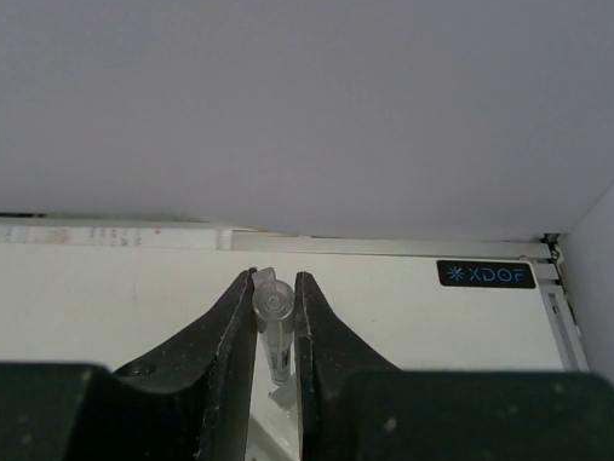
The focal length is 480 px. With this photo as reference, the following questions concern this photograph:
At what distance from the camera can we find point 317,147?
47.2cm

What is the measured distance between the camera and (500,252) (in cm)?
58.4

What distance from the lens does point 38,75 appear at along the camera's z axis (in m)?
0.402

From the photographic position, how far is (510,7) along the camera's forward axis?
35.2cm

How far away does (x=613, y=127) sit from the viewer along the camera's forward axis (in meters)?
0.446

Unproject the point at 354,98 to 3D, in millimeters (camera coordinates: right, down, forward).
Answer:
(42, -117, 422)

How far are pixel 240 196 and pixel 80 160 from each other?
6.78 inches

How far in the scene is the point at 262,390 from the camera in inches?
12.92

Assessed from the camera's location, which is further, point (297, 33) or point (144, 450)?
point (297, 33)

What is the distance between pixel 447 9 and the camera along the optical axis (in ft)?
1.159

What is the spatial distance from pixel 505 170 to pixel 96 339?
456mm

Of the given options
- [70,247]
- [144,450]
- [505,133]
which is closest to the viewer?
[144,450]

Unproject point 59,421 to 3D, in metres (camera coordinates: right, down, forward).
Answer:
(-0.017, 0.013, 0.031)

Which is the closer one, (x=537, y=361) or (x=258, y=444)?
(x=258, y=444)

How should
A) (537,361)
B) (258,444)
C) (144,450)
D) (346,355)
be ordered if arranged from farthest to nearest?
(537,361) → (258,444) → (346,355) → (144,450)

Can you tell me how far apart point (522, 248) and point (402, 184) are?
0.194 meters

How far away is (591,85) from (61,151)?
19.83 inches

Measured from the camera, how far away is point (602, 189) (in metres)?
0.518

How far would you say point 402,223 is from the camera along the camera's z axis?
572mm

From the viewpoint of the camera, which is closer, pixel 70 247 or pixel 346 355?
pixel 346 355

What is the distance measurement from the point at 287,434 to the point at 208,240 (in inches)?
11.75

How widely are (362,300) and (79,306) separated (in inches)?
11.93

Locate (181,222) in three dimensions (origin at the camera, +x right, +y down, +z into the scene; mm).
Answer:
(-155, -10, 579)
